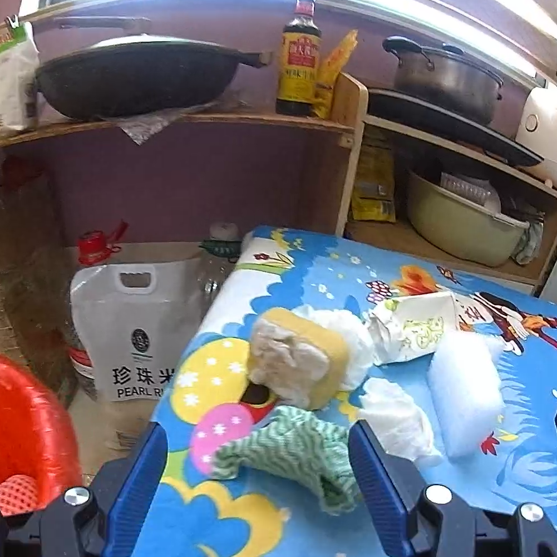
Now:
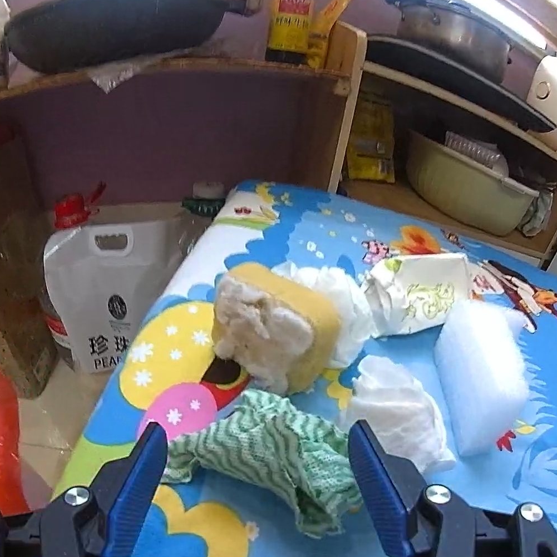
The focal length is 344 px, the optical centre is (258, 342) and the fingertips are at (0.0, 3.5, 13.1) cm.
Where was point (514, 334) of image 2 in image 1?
[494, 360]
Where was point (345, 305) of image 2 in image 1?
[353, 341]
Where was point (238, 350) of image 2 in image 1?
[269, 377]
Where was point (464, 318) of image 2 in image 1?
[449, 347]
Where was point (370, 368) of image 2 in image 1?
[372, 388]
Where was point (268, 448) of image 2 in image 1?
[298, 446]
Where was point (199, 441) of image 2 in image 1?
[244, 445]
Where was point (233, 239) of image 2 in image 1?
[256, 283]
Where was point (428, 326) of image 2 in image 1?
[421, 355]
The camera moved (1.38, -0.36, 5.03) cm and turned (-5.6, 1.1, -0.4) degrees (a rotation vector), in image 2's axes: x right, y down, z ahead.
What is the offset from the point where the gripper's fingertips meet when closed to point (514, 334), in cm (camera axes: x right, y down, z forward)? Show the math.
Same point in image 1: (494, 360)
Lens distortion: too large to triangulate
Depth ~ 18.3 cm
Right of the camera ~ 17.1 cm
Down from the camera ~ -0.5 cm
Offset = (right, down, depth) - fingertips = (17.1, -0.5, 18.3) - (0.0, 3.5, 13.1) = (17.1, -4.0, 5.2) cm
Between the fingers? no
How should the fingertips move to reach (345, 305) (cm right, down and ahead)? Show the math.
Same point in image 1: (353, 341)
Lens distortion: small
Without the rotation = (353, 341) rotated by (5.6, -1.1, 0.4) degrees = (346, 308)
Shift in y = 308 - 305 = 3 px, too small to triangulate
Depth ~ 18.0 cm
Right of the camera ~ 4.7 cm
Down from the camera ~ -2.0 cm
Offset = (right, down, depth) - fingertips = (4.7, -2.0, 18.0) - (0.0, 3.5, 13.1) = (4.7, -5.5, 4.9) cm
Between the fingers? no
